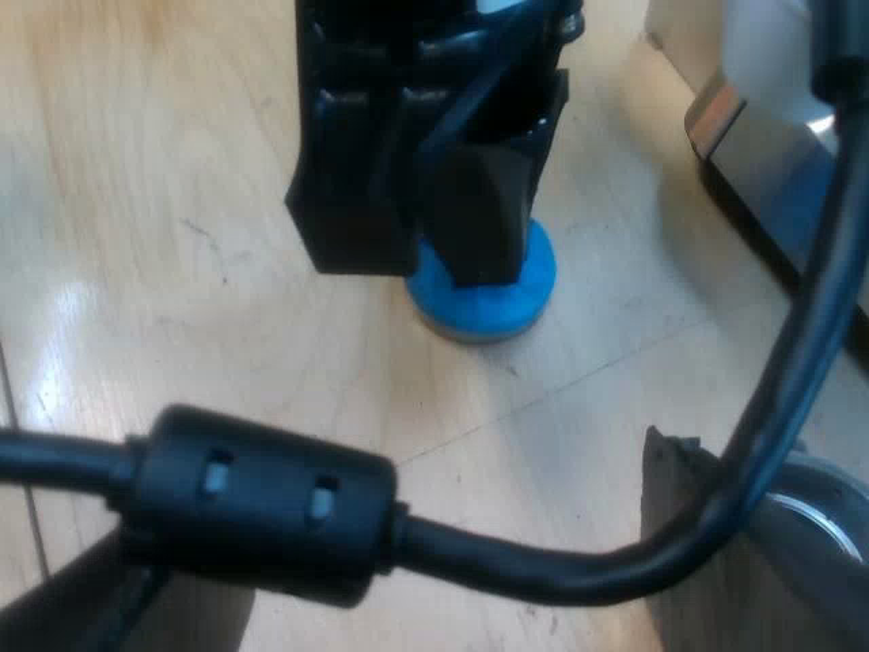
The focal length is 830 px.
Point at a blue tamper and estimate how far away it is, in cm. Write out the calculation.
Position in the image: (486, 294)
Edge pixels: (413, 300), (555, 272)
Apparent size = sqrt((555 - 413)^2 + (300 - 272)^2) = 145 px
Actual size ≈ 4.7 cm
Depth = focal length * actual size / apparent size = 830 * 4.7 / 145 = 26.9 cm
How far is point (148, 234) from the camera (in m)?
0.288
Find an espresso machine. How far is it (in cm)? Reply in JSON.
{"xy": [775, 189], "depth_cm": 26.3}
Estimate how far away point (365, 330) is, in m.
0.272
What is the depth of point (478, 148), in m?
0.179
